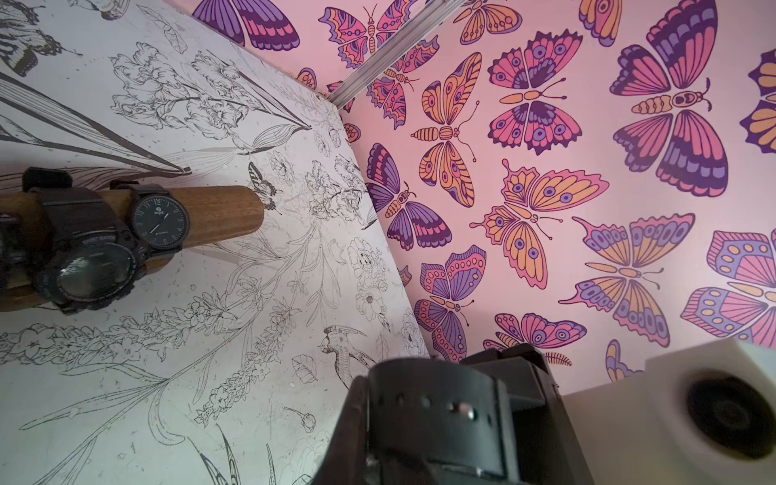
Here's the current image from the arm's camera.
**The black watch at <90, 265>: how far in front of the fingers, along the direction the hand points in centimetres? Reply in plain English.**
7.8 cm in the pointing direction.

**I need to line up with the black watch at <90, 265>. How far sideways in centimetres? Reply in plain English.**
My estimate is 17.3 cm to the left.

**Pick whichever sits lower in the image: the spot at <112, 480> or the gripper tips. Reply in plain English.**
In the image, the spot at <112, 480> appears lower than the gripper tips.

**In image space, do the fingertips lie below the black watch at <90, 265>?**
Yes.

